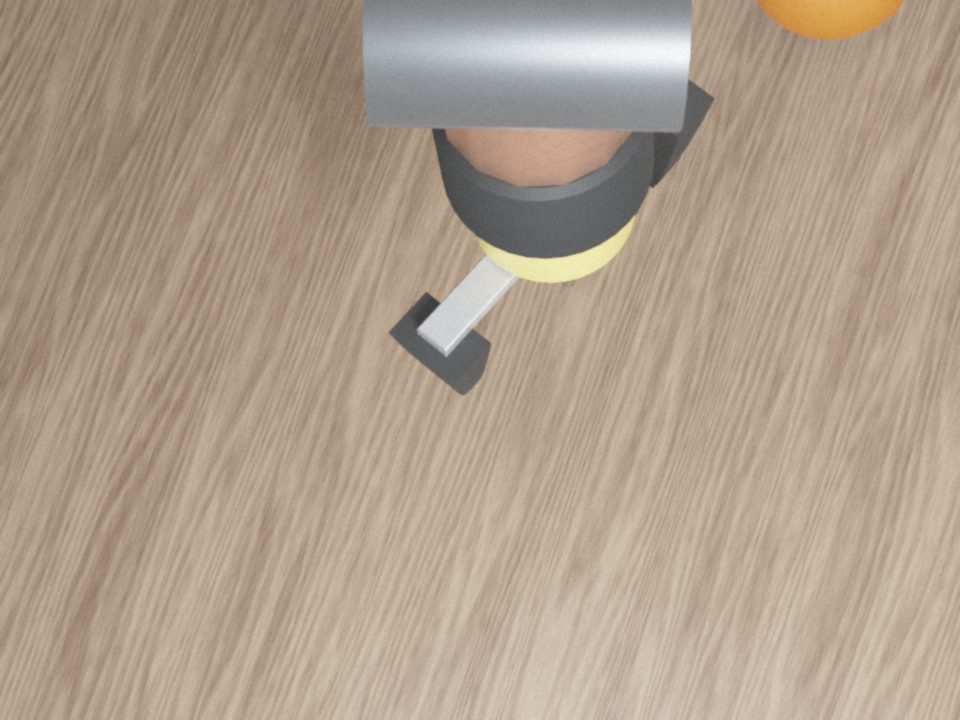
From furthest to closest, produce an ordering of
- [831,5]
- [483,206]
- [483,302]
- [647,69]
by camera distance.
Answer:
[831,5]
[483,302]
[483,206]
[647,69]

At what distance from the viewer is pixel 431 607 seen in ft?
3.62

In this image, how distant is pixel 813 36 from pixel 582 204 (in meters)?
0.31

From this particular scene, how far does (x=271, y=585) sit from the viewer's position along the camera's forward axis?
1.11m

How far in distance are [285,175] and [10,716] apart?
0.832ft

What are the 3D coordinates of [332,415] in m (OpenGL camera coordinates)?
(-0.062, -0.023, -1.119)

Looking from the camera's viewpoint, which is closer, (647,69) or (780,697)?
(647,69)

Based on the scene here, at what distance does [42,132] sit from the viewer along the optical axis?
3.747 ft

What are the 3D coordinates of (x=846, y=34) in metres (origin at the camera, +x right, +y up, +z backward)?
(0.152, 0.135, -1.112)

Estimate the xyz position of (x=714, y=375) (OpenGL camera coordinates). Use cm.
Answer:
(9.8, -0.7, -112.1)

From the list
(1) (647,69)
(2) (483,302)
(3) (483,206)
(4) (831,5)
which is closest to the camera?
(1) (647,69)

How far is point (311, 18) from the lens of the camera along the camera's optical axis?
115.0 cm

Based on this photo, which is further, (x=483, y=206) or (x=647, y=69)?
(x=483, y=206)

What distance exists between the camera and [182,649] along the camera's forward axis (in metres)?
1.10

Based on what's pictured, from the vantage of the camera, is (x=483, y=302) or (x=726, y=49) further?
(x=726, y=49)

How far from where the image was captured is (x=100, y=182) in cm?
113.8

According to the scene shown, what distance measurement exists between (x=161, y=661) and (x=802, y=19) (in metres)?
0.37

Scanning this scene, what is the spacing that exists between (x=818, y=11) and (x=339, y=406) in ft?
0.84

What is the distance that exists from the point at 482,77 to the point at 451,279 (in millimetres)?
388

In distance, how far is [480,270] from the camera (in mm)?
913

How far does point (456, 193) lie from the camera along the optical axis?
2.813 ft

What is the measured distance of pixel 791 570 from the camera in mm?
1106
